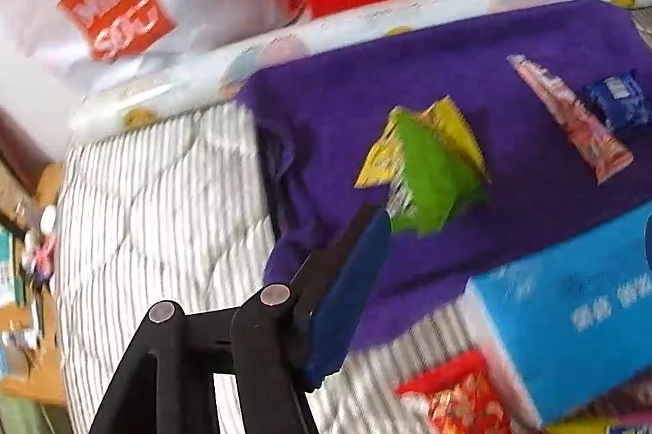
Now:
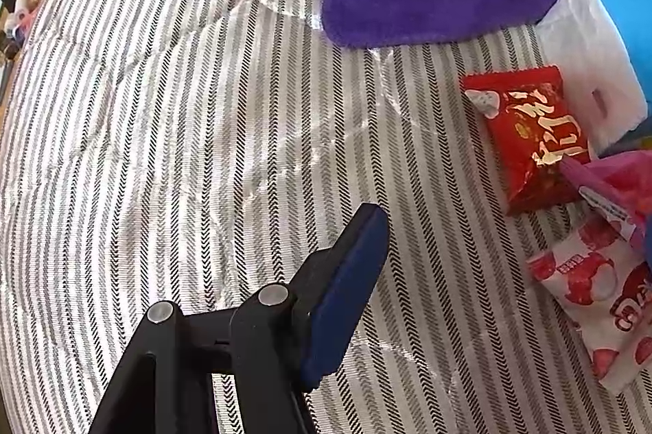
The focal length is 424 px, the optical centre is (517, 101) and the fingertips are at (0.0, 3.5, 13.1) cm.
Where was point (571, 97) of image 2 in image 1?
[496, 377]
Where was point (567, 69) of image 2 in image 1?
[487, 357]
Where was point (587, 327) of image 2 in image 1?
out of view
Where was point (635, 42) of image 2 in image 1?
[528, 363]
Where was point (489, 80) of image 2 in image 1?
[418, 383]
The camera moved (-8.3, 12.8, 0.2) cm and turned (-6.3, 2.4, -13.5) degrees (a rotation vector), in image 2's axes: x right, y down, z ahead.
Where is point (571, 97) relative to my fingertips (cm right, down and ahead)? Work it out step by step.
Same point in image 1: (496, 377)
Lens distortion: too large to triangulate
Estimated depth: about 21.9 cm
Right of the camera = (x - centre x) * depth / focal length = (571 - 517) * 21.9 / 424 = 2.8 cm
Down from the camera = (y - centre y) * depth / focal length = (97 - 101) * 21.9 / 424 = -0.2 cm
From the fingertips = (right, down, depth) - fingertips = (2.8, -0.2, 21.9) - (0.0, 3.5, 13.1) = (2.8, -3.7, 8.8) cm
Would closing now pinch that exact spot? no
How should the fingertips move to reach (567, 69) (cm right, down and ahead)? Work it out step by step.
Same point in image 1: (487, 357)
Lens distortion: too large to triangulate
Estimated depth: about 22.1 cm
Right of the camera = (x - centre x) * depth / focal length = (567 - 517) * 22.1 / 424 = 2.6 cm
Down from the camera = (y - centre y) * depth / focal length = (69 - 101) * 22.1 / 424 = -1.7 cm
From the fingertips = (right, down, depth) - fingertips = (2.6, -1.7, 22.1) - (0.0, 3.5, 13.1) = (2.6, -5.2, 9.0) cm
Would closing now pinch that exact spot? no
